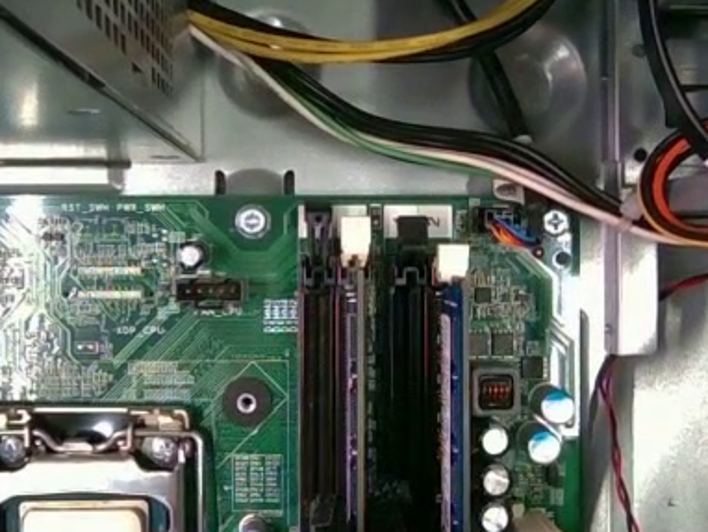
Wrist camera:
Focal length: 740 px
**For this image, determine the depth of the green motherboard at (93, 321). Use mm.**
173 mm

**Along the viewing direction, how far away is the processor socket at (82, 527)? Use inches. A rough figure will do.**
7 in

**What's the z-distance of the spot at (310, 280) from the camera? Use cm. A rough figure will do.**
17 cm

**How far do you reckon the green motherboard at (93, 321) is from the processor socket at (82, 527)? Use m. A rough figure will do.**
0.05 m

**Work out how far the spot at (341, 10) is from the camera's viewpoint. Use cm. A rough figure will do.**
18 cm

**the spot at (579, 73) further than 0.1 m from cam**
yep

